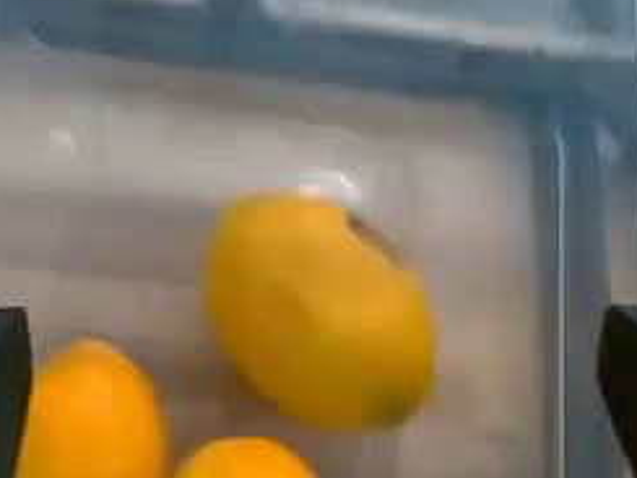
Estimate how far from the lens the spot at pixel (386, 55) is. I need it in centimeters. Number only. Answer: 36.7
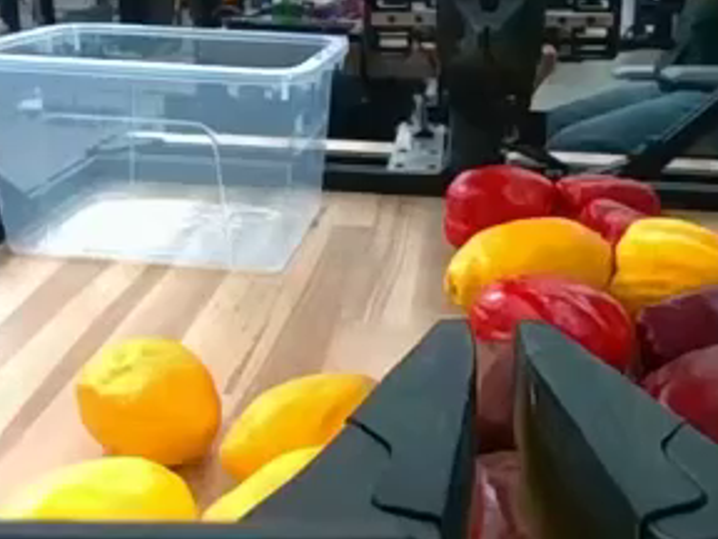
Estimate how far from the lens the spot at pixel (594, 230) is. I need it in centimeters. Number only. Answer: 54.3
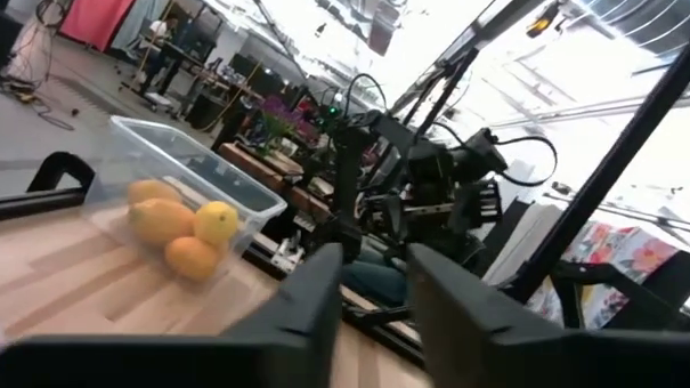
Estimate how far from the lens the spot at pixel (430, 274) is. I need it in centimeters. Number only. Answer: 8.4
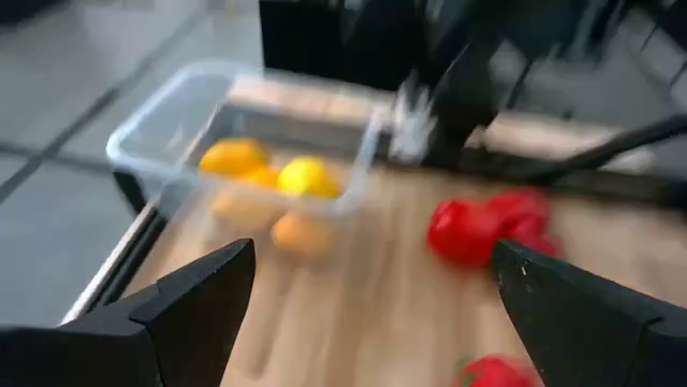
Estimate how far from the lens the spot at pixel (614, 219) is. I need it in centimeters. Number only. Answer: 50.5
